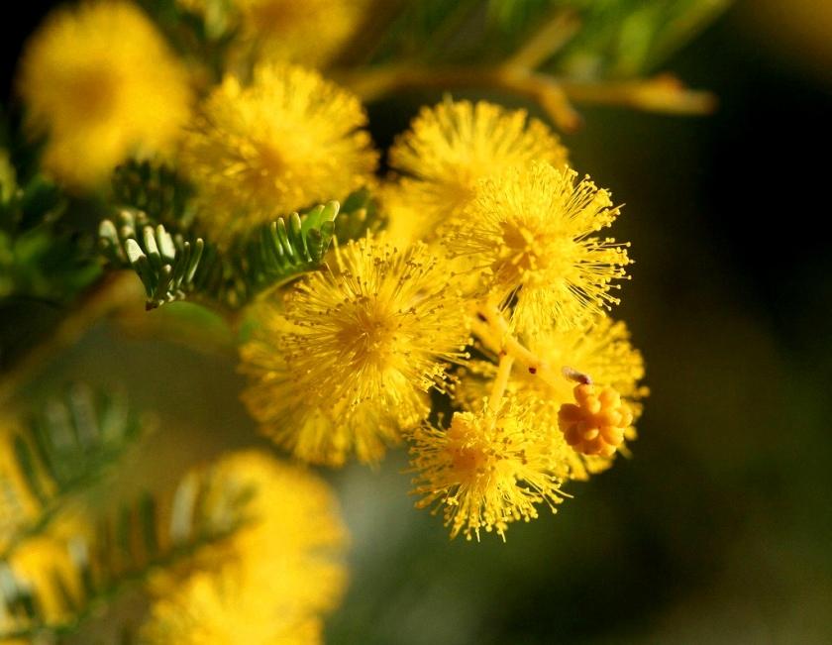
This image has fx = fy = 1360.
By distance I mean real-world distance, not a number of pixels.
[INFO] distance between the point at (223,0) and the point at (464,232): 1 inch
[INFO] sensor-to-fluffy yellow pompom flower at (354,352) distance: 3 inches
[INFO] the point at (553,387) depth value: 3 inches
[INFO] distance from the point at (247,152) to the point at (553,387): 1 inch
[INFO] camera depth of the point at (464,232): 3 inches
